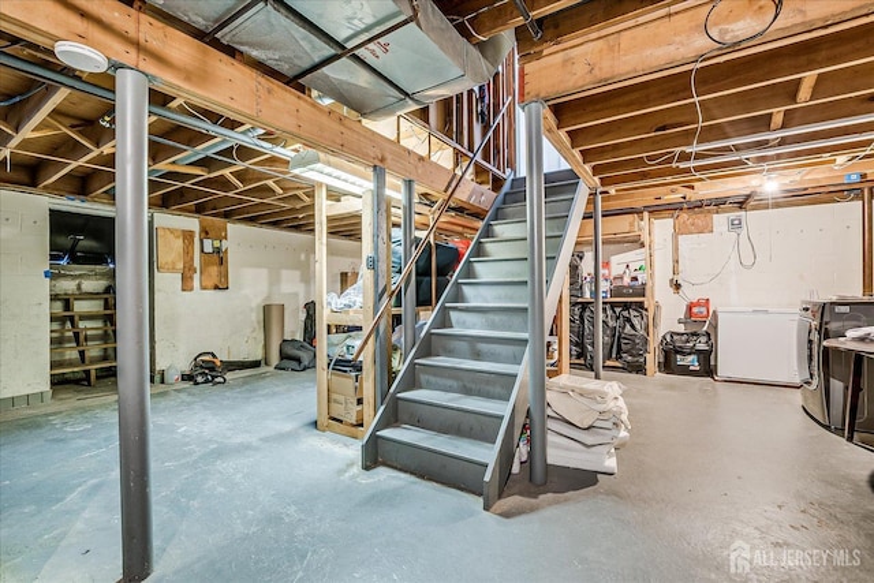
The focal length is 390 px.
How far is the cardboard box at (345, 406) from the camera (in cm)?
347.3
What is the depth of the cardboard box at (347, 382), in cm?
351.4
